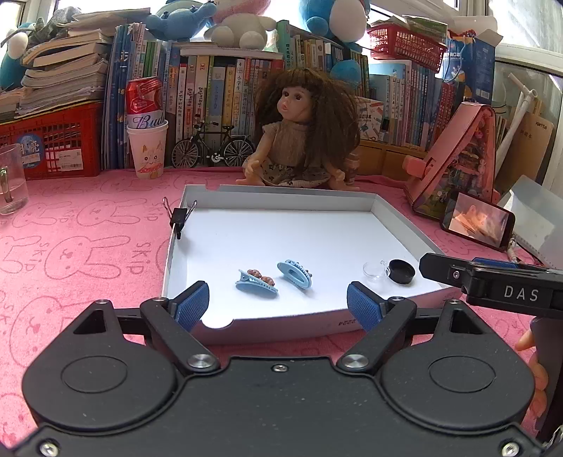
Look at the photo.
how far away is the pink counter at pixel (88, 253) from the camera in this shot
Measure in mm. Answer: 234
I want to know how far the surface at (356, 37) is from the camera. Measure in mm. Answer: 524
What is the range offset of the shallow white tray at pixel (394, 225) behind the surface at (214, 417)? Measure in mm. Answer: 329
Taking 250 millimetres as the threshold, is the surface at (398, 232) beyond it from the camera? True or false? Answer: True.
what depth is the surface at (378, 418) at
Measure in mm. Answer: 39
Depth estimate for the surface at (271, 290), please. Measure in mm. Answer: 232
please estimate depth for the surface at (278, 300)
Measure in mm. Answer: 228
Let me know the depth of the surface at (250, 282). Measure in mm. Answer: 227
